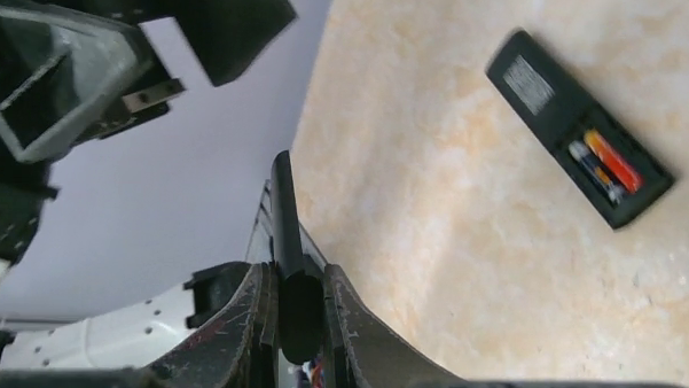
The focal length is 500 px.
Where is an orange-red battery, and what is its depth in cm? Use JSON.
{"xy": [610, 158], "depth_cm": 26.7}
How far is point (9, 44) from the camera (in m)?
0.21
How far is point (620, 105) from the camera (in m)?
0.28
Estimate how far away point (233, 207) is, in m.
0.81
